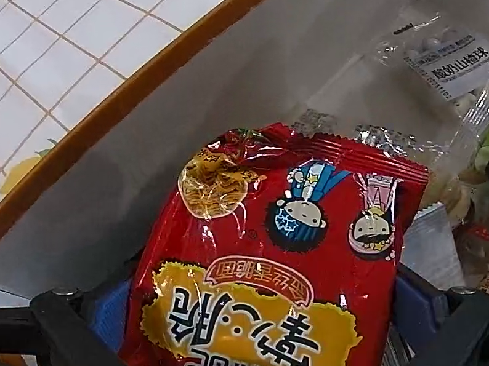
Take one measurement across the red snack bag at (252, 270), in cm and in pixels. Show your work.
Physical span: about 7.4 cm
Endpoints: (147, 244), (391, 306)
Span in the image = sqrt((391 - 147)^2 + (306 - 244)^2) = 252 px
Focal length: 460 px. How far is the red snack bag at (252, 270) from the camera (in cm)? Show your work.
Depth = focal length * physical span / span in the image = 460 * 7.4 / 252 = 13.5 cm
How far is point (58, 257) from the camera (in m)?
0.158
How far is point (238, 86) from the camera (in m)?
0.187
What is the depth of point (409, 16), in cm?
28.4
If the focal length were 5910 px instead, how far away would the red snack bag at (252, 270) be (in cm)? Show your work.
Depth = focal length * physical span / span in the image = 5910 * 7.4 / 252 = 173.5 cm
